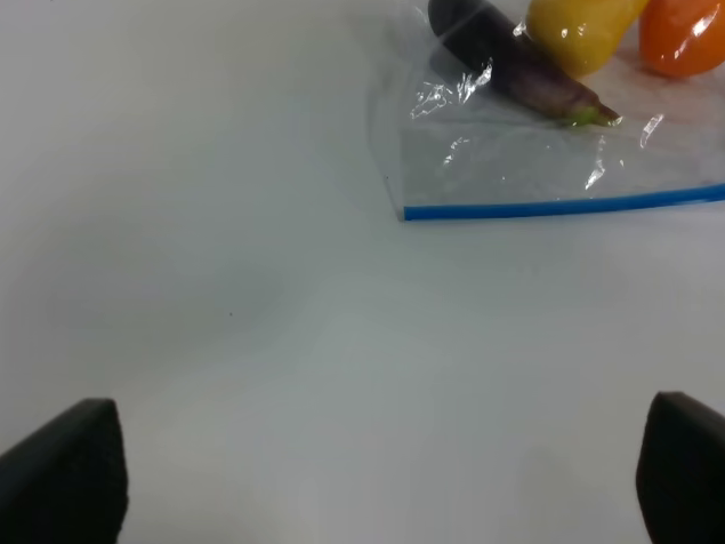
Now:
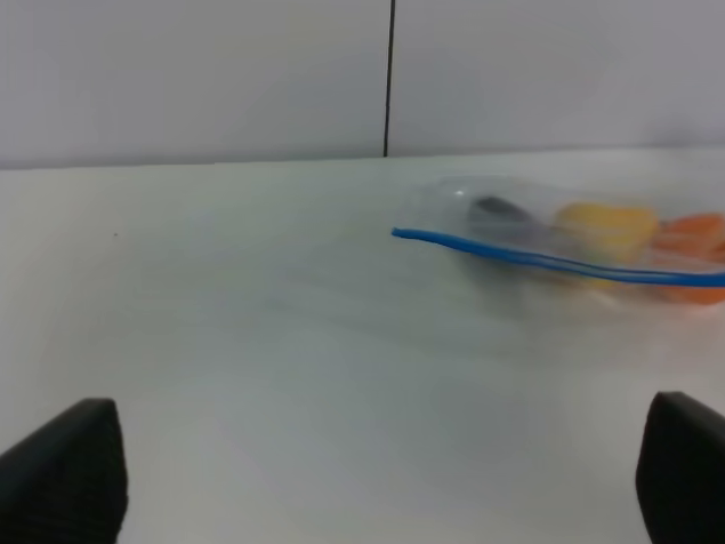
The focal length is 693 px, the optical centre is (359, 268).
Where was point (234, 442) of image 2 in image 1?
[160, 115]
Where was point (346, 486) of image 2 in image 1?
[280, 150]
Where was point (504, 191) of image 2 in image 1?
out of view
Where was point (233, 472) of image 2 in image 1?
[157, 137]
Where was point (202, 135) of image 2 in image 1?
out of view
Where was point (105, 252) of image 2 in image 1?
out of view
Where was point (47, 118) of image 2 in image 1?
out of view
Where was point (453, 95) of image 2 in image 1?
out of view
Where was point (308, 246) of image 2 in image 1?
out of view
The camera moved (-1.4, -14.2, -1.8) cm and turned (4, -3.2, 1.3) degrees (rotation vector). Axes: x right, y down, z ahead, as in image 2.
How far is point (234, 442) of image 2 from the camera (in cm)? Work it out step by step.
In image 1: (160, 115)
Lens distortion: small
With the camera's turn undone = (160, 115) rotated by (-4, 3.2, -1.3) degrees = (201, 171)
Disparity in y = 171 − 442 = -271 px
Pixels from centre = 171 − 268 = -97 px
Depth = (focal length × move down − pixels from centre × move ahead) / disparity = (693 × (-14.2) − (-97) × (-1.8)) / (-271) = (-9840.6 − 174.6) / (-271) = -10015.2 / (-271) = 37.0 cm
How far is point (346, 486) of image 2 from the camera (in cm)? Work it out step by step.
In image 1: (280, 150)
Lens distortion: small
With the camera's turn undone = (280, 150) rotated by (-4, 3.2, -1.3) degrees = (317, 201)
Disparity in y = 201 − 486 = -285 px
Pixels from centre = 201 − 268 = -67 px
Depth = (focal length × move down − pixels from centre × move ahead) / disparity = (693 × (-14.2) − (-67) × (-1.8)) / (-285) = (-9840.6 − 120.6) / (-285) = -9961.2 / (-285) = 35.0 cm
